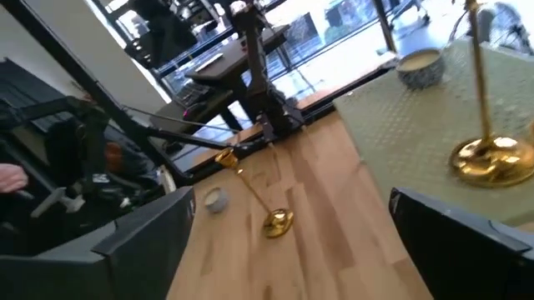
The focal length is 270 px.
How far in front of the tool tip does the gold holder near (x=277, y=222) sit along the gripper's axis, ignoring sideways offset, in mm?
355
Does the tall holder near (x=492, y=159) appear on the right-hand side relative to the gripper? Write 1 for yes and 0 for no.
1
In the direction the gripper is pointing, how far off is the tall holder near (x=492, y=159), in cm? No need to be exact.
13
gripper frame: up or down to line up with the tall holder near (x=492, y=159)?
down
